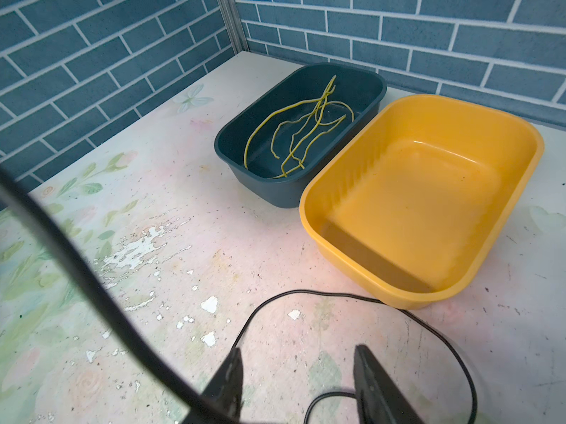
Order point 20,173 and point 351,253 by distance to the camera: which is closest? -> point 351,253
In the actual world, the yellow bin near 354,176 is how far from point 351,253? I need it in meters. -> 0.10 meters
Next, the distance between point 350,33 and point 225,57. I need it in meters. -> 0.40 meters
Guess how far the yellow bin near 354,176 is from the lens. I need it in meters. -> 0.31 meters
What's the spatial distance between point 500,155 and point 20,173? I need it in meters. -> 0.84 meters
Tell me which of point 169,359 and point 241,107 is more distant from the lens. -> point 241,107
